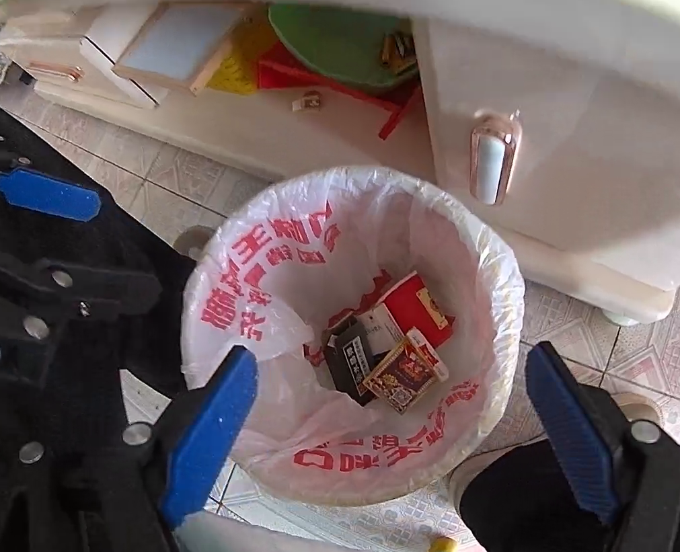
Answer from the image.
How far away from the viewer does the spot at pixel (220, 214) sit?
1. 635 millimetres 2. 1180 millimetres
1.

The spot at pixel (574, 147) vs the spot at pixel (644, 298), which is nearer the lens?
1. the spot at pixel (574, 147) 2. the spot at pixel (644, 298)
1.

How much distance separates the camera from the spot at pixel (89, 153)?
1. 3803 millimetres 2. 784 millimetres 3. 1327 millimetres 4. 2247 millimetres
2.

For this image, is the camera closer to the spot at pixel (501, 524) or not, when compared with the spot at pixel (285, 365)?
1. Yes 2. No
1.

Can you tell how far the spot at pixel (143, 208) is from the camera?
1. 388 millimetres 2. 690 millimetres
2.

